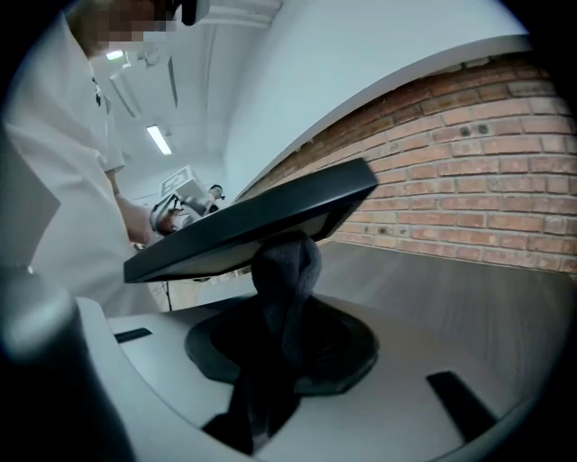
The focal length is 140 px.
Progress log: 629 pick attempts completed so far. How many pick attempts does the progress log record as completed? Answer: 629 pick attempts
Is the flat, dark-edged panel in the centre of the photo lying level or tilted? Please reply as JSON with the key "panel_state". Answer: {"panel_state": "tilted"}
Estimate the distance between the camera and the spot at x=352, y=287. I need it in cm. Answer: approx. 38.9 centimetres
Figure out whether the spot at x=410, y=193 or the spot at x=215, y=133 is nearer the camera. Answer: the spot at x=410, y=193
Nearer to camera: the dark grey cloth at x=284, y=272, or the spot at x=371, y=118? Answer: the dark grey cloth at x=284, y=272
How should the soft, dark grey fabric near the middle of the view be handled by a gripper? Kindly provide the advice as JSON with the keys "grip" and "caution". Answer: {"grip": "Pinch a fold of the fabric gently between the jaws", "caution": "Move slowly so that the fabric does not snag on nearby parts"}
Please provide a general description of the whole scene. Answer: The photo shows an indoor room with white walls, bright ceiling lights and a section of exposed brick, seen through a wide-angle lens. A person in a white top stands at the left, beside a dark grey surface. In the foreground, a dark-edged panel and some dark grey fabric appear close to the pale body of the device carrying the camera.
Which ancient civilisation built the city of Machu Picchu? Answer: Machu Picchu was built by the Inca civilisation in the fifteenth century.
